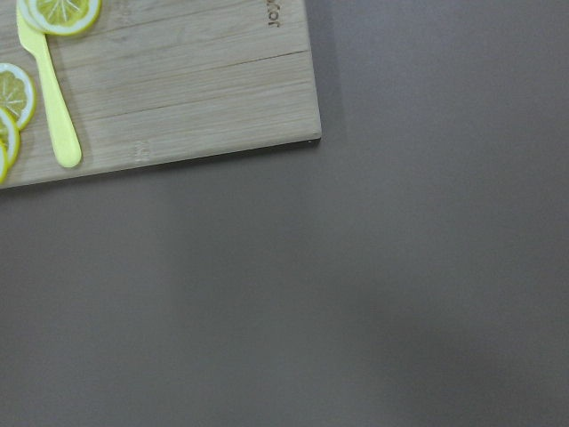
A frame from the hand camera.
1. How much is the distance from the spot at (532, 127) to the spot at (114, 32), in m? Digits only.
0.328
2. How much is the distance from the spot at (351, 133) to the spot at (354, 357), in m? Digits only.
0.176
3. How much is the distance from the spot at (160, 243) to the spot at (44, 236), in m? Digits only.
0.106
4. How far away from the viewer does the spot at (354, 357) sit, in m? Digits only.
0.328
5. What's the range from the camera to the spot at (160, 243), in m? Digits only.
0.344
6. Distance of the spot at (114, 32) from the lens, in m? Digits only.
0.326
7. Give me the depth of the spot at (532, 127). (in m) Digits only.
0.300
8. the depth at the spot at (44, 236), in m? Digits only.
0.357
